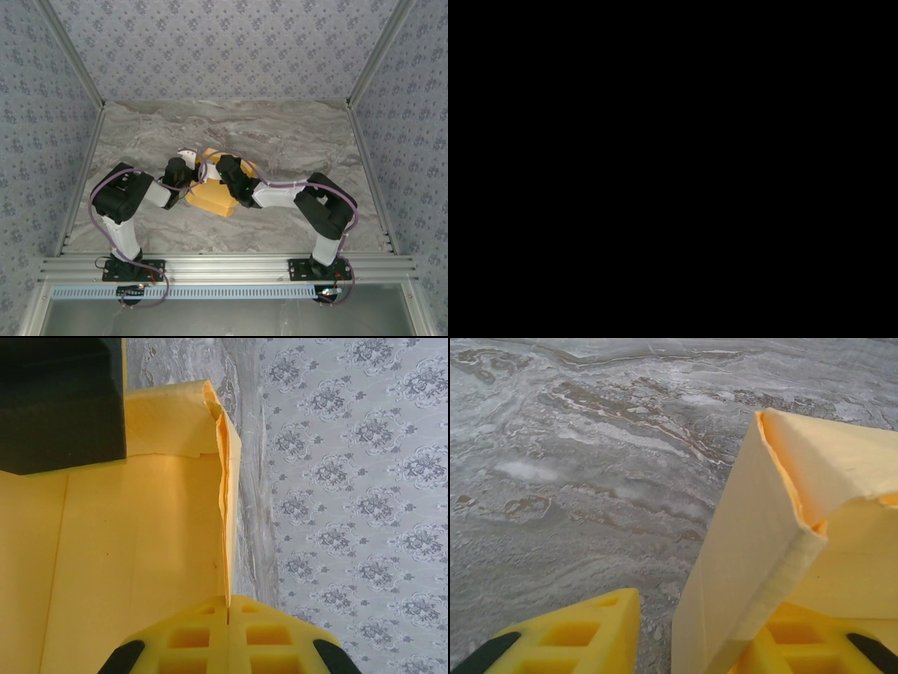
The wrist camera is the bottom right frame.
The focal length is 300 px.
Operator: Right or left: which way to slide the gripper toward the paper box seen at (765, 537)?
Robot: Right.
